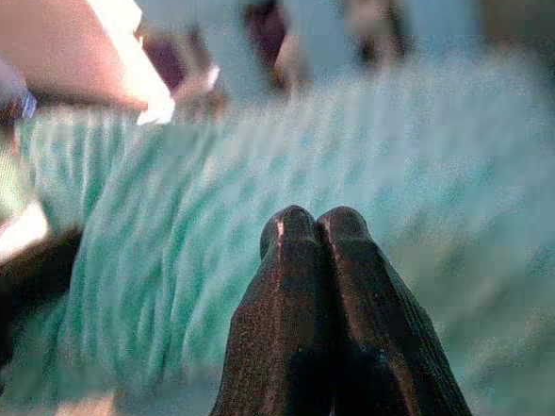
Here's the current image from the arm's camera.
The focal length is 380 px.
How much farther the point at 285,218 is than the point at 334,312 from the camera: three centimetres.
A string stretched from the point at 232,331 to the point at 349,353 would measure two centimetres.
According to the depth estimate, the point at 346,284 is seven centimetres from the camera.
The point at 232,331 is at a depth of six centimetres.
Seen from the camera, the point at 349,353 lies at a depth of six centimetres.
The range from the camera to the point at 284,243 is eight centimetres.
